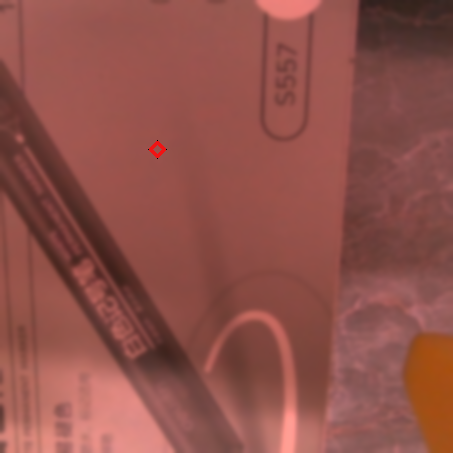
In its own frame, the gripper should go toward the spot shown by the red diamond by 0.005 m to the left and 0.042 m up.
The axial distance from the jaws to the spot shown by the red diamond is 0.011 m.
